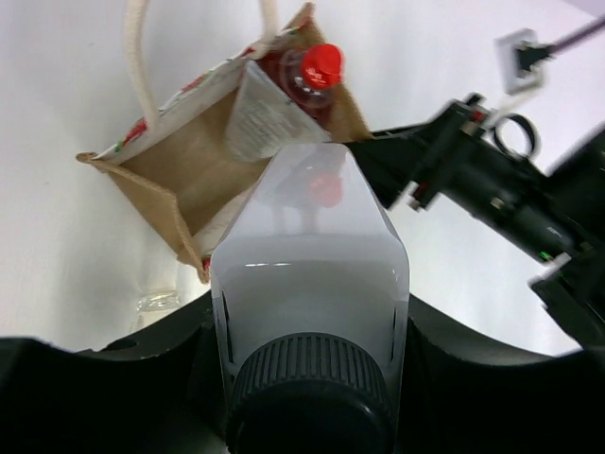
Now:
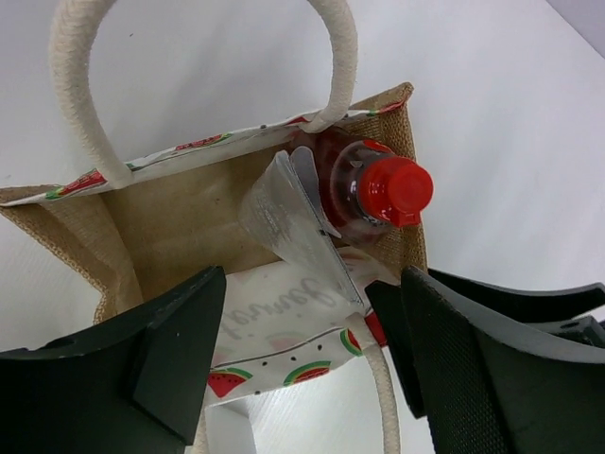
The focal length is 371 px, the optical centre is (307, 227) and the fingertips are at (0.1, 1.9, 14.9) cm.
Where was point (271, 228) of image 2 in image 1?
[257, 127]
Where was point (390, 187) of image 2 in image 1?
[318, 63]
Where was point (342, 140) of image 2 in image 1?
[279, 55]
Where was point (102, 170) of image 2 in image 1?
[146, 115]
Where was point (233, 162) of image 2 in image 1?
[205, 115]
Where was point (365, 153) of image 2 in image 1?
[296, 55]
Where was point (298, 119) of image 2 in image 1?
[247, 50]
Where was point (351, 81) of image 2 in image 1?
[272, 8]
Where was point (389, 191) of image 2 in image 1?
[318, 66]
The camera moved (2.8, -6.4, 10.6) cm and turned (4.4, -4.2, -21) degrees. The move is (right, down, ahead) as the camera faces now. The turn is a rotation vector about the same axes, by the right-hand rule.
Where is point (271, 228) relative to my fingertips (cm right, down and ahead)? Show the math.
Match in image 1: (257, 127)
Lens distortion: small
Corrected for the turn = (257, 127) rotated by (-4.4, 4.2, 21) degrees = (318, 151)
Shift in y = 151 - 228 = -77 px
Pixels from centre = 151 - 227 = -76 px
Depth = (focal length × move down - pixels from centre × move ahead) / shift = (371 × (-6.4) - (-76) × 10.6) / (-77) = (-2374.4 - (-805.6)) / (-77) = -1568.8 / (-77) = 20.4 cm
Right of the camera = (x - centre x) × depth / focal length = (271 - 307) × 20.4 / 371 = -2.0 cm
Down from the camera = (y - centre y) × depth / focal length = (228 - 227) × 20.4 / 371 = 0.1 cm
From the fingertips = (right, down, depth) - fingertips = (-2.0, 0.1, 20.4) - (0.1, 1.9, 14.9) = (-2.1, -1.8, 5.5) cm
If I closed now, would that point be between the fingertips? no
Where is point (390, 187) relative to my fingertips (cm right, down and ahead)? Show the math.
Match in image 1: (318, 63)
Lens distortion: small
Corrected for the turn = (318, 63) rotated by (-4.4, 4.2, 21) degrees = (396, 113)
Shift in y = 113 - 187 = -74 px
Pixels from centre = 113 - 227 = -114 px
Depth = (focal length × move down - pixels from centre × move ahead) / shift = (371 × (-6.4) - (-114) × 10.6) / (-74) = (-2374.4 - (-1208.4)) / (-74) = -1166 / (-74) = 15.8 cm
Right of the camera = (x - centre x) × depth / focal length = (390 - 307) × 15.8 / 371 = 3.5 cm
Down from the camera = (y - centre y) × depth / focal length = (187 - 227) × 15.8 / 371 = -1.7 cm
From the fingertips = (right, down, depth) - fingertips = (3.5, -1.7, 15.8) - (0.1, 1.9, 14.9) = (3.4, -3.6, 0.9) cm
If I closed now, would that point be between the fingertips? no
